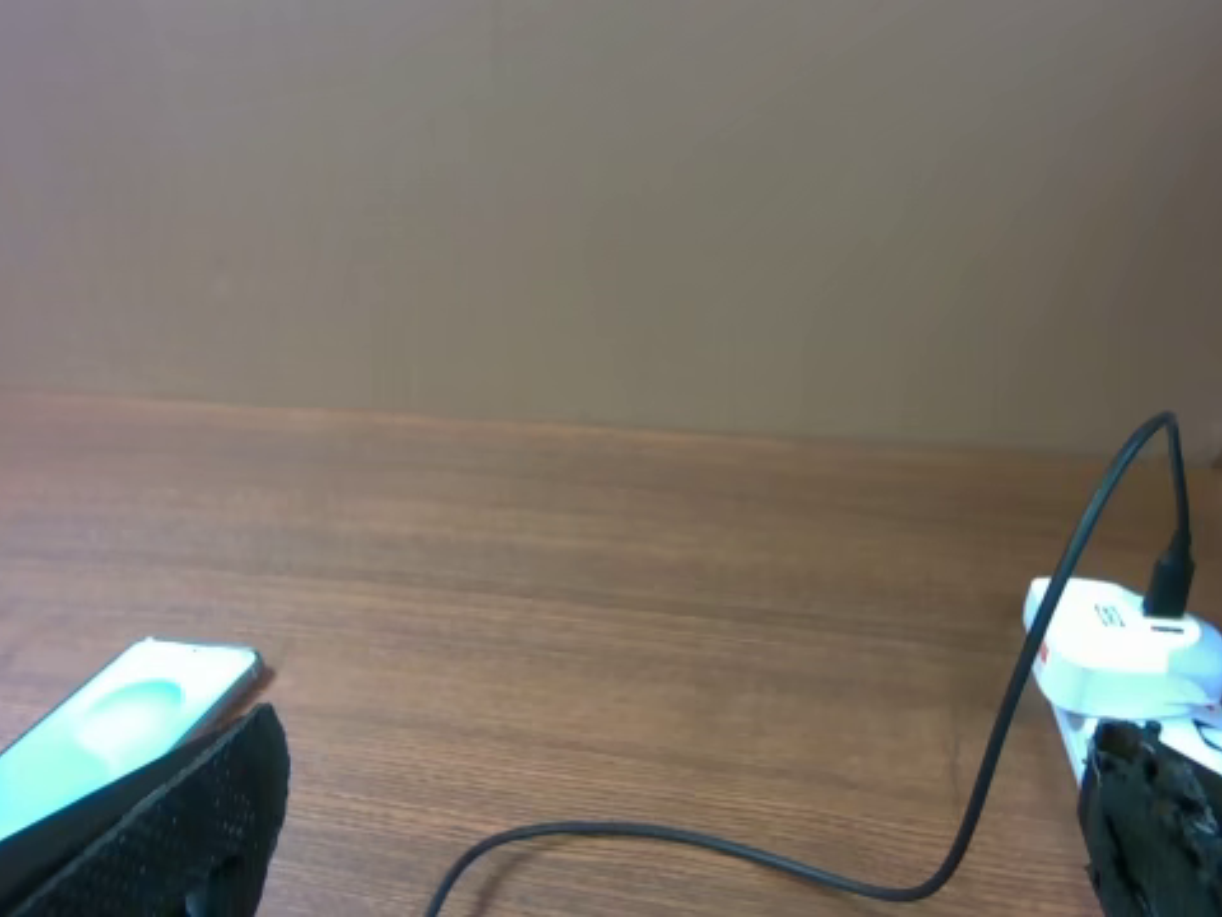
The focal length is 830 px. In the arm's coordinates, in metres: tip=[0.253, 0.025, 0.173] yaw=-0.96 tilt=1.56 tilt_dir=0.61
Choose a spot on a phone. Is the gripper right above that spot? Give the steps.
Phone: pixel (161, 691)
Where the gripper would land: below the image
Error right in the image ≈ -0.230 m
Error up in the image ≈ 0.211 m
Image right, in the arm's axes = (cos(yaw), sin(yaw)) = (cos(-0.96), sin(-0.96)) = (0.574, -0.819)
Image up, in the arm's axes = (-sin(yaw), cos(yaw)) = (0.819, 0.574)
Move = error right · image right + error up · image up = -0.230 · (0.574, -0.819) + 0.211 · (0.819, 0.574) = (0.041, 0.309) m
Goal = tip + move = (0.253, 0.025) + (0.041, 0.309) = (0.294, 0.334) m
Distance to move = √(0.041² + 0.309²) = 0.312 m
Lined up (within 0.02 m)? 0.312 ≥ 0.02, so no
